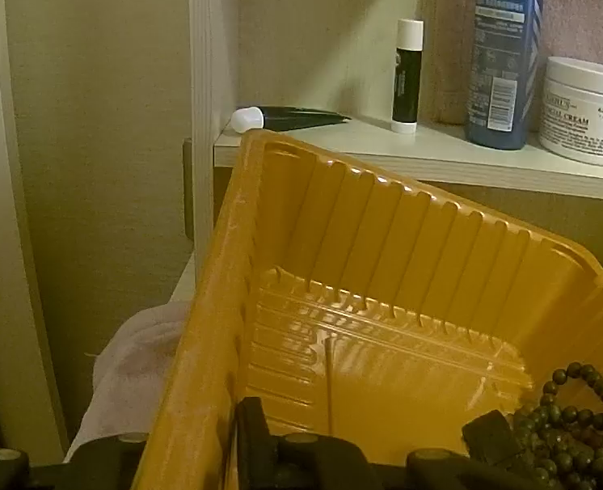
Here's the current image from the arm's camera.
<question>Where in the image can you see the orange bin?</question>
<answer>(406, 230)</answer>
